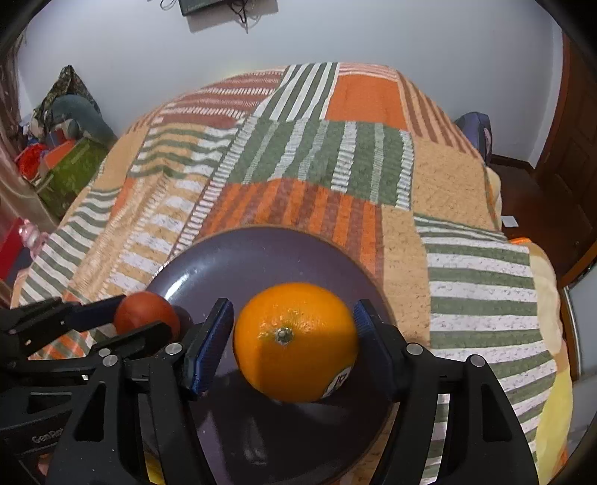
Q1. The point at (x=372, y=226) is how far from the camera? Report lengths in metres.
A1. 0.172 metres.

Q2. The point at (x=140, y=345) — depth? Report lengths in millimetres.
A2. 92 millimetres.

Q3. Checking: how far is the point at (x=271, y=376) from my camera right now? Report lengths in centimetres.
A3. 8.2 centimetres.

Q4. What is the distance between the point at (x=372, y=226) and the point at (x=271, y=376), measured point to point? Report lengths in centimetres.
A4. 13.3 centimetres.

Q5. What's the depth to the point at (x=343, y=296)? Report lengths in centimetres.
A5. 12.0 centimetres.

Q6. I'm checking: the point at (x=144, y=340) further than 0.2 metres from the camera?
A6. No.

